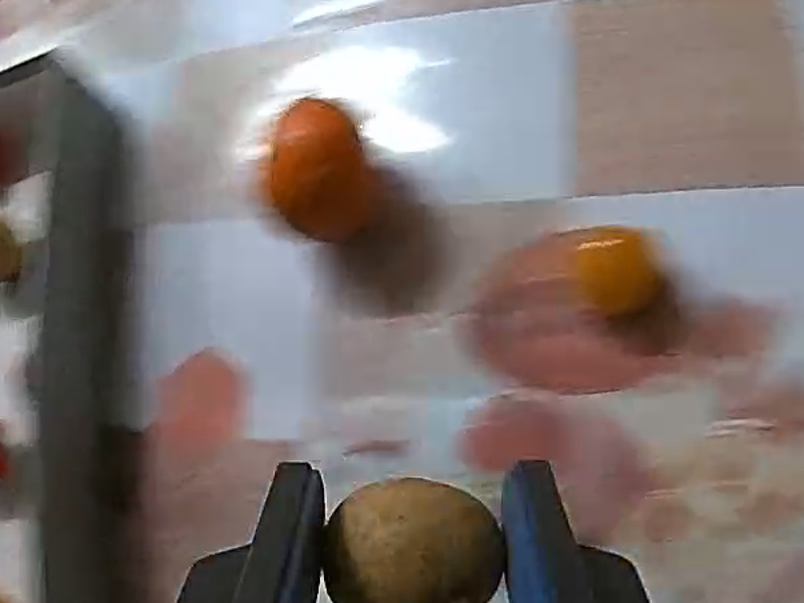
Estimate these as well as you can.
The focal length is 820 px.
Would the small yellow fruit at x=616, y=270 go between two walls 0.04 m apart? True or false?
Answer:
True.
How far is it from the checkered tablecloth at x=696, y=67 over to the tray at x=83, y=227? In m, please.
Answer:
0.181 m.
Which of the small yellow fruit at x=616, y=270 and the tray at x=83, y=227 is the camera farther from?
Answer:
The tray.
